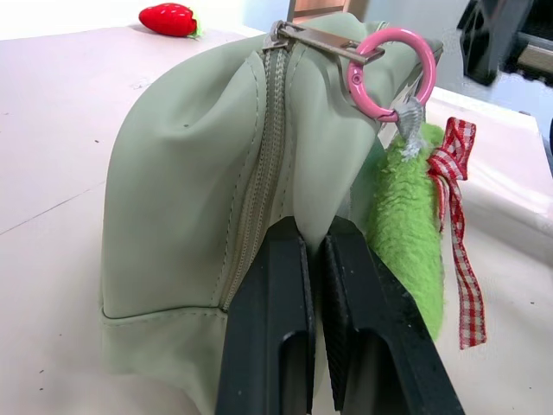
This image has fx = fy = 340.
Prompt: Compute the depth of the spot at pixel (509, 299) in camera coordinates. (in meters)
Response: 0.252 m

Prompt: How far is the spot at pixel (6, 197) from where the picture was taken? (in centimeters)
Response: 24.7 cm

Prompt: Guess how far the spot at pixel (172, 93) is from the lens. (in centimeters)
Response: 10.3 cm

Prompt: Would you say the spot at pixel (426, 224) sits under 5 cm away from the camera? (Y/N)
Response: N

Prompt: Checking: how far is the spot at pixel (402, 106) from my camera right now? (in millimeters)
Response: 95 mm

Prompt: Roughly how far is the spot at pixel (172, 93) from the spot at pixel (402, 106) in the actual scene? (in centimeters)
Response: 6.8 cm

